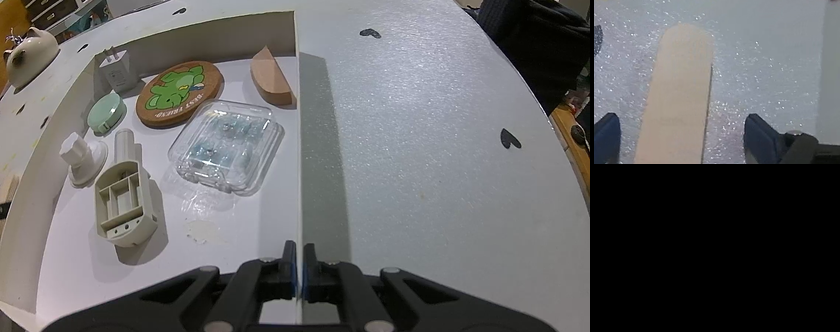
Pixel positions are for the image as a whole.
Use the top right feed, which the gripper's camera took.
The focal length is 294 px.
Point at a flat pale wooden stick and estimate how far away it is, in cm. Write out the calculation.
Pixel: (677, 110)
Edge pixels: (644, 109), (707, 117)
Size in the image = √((707 − 644)² + (117 − 109)²) = 64 px
True size ≈ 3.4 cm
Depth = focal length × true size ÷ size in the image = 294 × 3.4 ÷ 64 = 15.6 cm
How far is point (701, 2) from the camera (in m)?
0.224
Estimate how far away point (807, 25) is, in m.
0.215
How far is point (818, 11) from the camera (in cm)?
22.4
